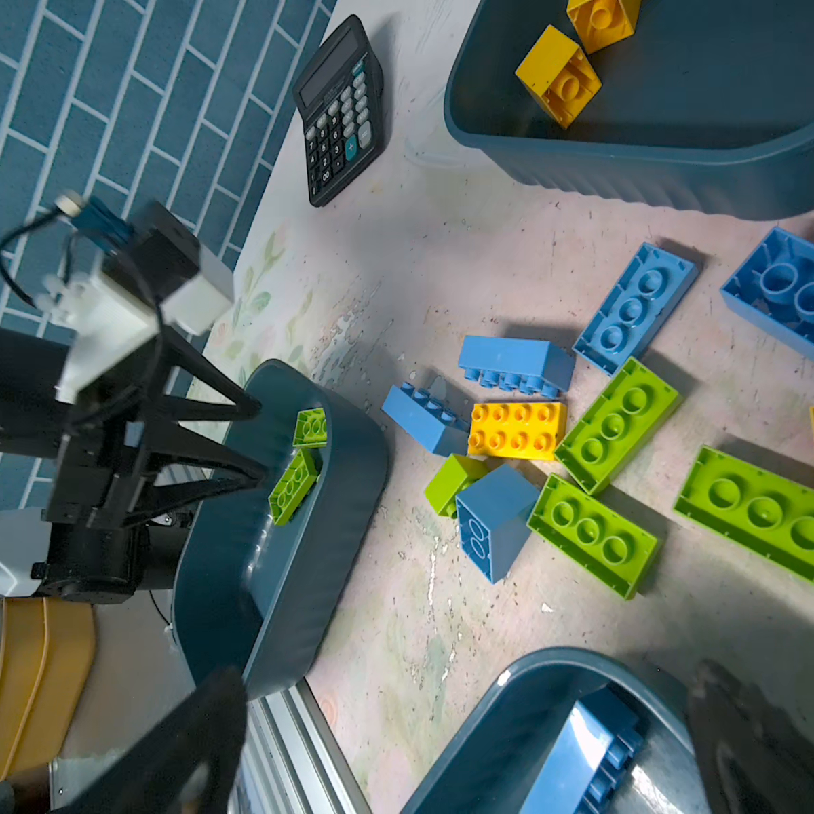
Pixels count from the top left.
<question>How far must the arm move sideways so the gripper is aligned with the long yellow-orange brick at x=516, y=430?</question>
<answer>Approximately 3.9 centimetres right.</answer>
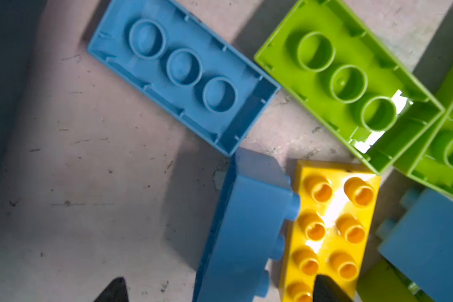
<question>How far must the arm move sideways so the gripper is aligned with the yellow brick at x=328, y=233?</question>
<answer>Approximately 4.7 centimetres right.</answer>
